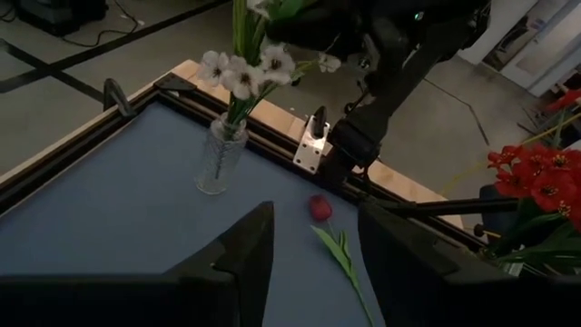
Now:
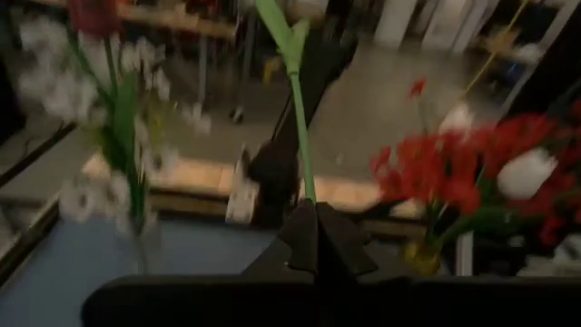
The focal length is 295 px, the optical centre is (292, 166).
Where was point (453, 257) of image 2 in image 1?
hidden
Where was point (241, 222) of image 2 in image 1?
[307, 170]
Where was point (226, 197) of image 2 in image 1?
[295, 144]
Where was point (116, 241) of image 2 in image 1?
[193, 145]
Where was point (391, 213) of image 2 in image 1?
[440, 219]
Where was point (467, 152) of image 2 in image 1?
out of view
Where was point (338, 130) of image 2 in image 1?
hidden
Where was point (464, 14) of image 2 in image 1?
[559, 57]
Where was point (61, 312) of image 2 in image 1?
[140, 186]
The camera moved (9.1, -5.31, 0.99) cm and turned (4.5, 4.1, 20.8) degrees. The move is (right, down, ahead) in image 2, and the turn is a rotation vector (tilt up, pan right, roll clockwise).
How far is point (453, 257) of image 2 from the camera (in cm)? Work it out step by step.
In image 1: hidden, so can't triangulate
Depth ≈ 57.5 cm
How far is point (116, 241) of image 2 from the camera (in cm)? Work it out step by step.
In image 1: (193, 145)
Lens distortion: small
Without the rotation = (193, 145) rotated by (-4.5, -4.1, -20.8) degrees = (172, 209)
Disparity in x = 172 - 116 = 56 px
Pixels from centre = 172 - 292 = -120 px
Depth = (focal length * move right - pixels from centre * move ahead) / disparity = (295 * 9.1 - (-120) * 0.99) / 56 = (2684.5 - (-118.8)) / 56 = 2803.3 / 56 = 50.1 cm
